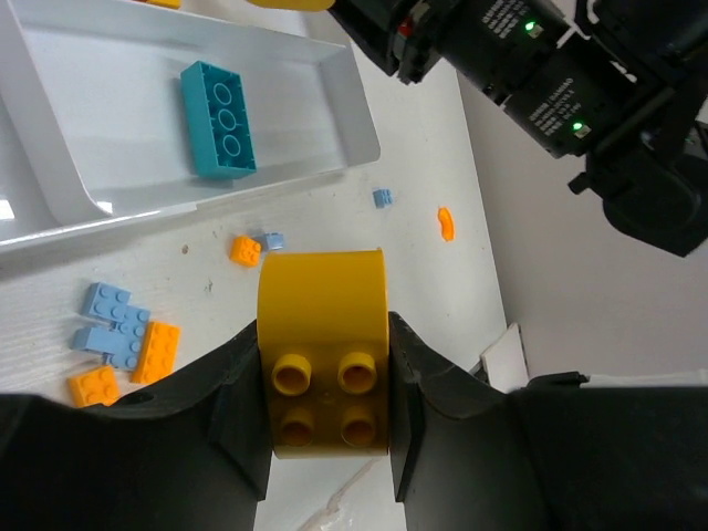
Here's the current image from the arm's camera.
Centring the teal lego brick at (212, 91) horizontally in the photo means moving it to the right.
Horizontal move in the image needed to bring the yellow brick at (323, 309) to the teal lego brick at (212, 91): left.
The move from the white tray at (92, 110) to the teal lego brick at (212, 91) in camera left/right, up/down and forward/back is 2 inches to the right, 1 inch up and 1 inch forward.
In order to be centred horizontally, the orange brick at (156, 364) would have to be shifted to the right.
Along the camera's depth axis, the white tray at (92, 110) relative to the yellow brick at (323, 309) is farther.
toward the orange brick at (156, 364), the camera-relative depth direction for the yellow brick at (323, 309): farther
